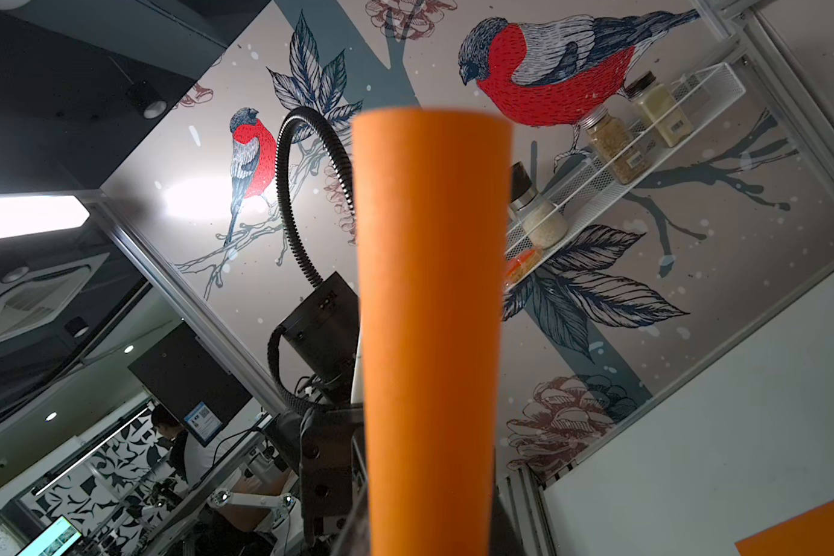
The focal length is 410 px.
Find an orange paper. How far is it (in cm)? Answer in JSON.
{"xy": [428, 292], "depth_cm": 5.4}
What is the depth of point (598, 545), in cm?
57.7
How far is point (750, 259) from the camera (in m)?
0.725
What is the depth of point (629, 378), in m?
0.773
